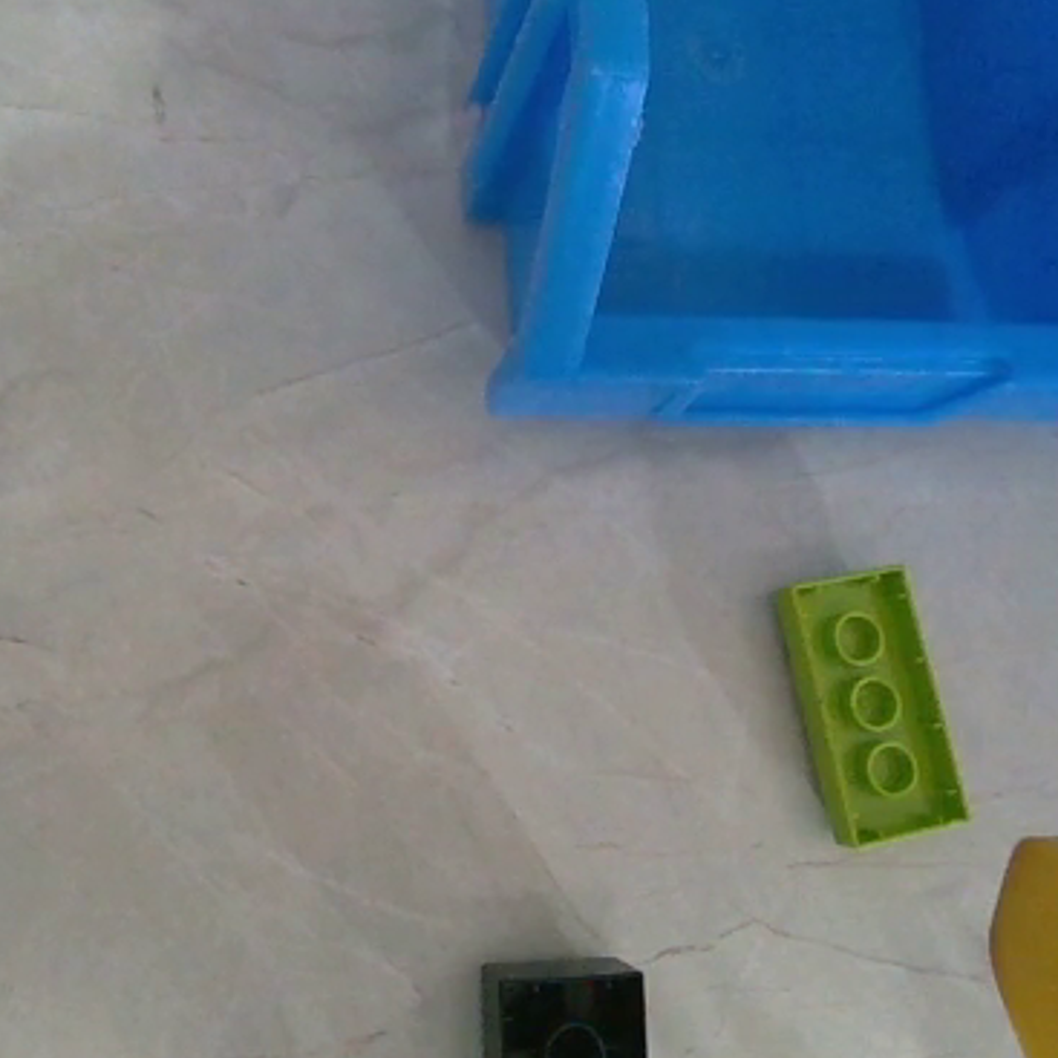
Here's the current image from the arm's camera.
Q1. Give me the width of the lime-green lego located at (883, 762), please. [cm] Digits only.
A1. 3.3

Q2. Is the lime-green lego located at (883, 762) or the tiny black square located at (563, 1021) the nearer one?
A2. tiny black square

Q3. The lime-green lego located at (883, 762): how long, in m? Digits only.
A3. 0.063

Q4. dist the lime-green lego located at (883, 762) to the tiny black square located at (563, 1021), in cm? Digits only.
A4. 10.1

